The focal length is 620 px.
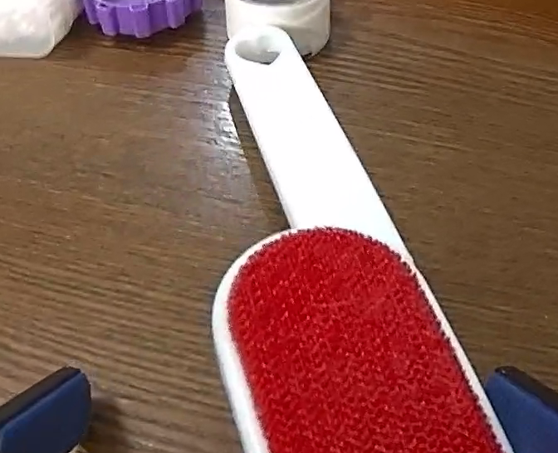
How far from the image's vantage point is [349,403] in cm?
11.8

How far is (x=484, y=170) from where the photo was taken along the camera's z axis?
0.208m

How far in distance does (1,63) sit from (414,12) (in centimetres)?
19.1

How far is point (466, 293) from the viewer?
0.177 metres

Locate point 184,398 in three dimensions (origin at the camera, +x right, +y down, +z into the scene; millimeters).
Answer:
(-25, 45, 158)

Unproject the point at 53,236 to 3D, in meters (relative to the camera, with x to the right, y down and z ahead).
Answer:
(-0.073, 0.003, 0.192)

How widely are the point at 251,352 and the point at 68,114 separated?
0.472ft

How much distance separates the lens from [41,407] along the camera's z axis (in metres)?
0.113

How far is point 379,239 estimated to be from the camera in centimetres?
15.9

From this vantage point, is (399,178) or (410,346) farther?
(399,178)

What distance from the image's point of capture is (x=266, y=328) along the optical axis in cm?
13.2

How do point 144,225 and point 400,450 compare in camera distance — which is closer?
point 400,450

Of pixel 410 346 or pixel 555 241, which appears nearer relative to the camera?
pixel 410 346

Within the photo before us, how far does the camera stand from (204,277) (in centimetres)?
18.1

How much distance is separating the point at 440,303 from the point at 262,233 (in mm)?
58

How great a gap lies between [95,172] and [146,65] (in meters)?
0.061

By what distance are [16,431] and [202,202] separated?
11.0 centimetres

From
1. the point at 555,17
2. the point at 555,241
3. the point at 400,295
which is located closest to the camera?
the point at 400,295

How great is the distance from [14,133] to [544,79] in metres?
0.217

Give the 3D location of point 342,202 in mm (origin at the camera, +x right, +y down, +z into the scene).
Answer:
(17, -7, 169)

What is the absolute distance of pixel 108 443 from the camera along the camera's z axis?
0.149 metres

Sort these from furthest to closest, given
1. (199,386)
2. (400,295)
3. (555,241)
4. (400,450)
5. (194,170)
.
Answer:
(194,170) > (555,241) > (199,386) > (400,295) > (400,450)

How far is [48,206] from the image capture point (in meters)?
0.200
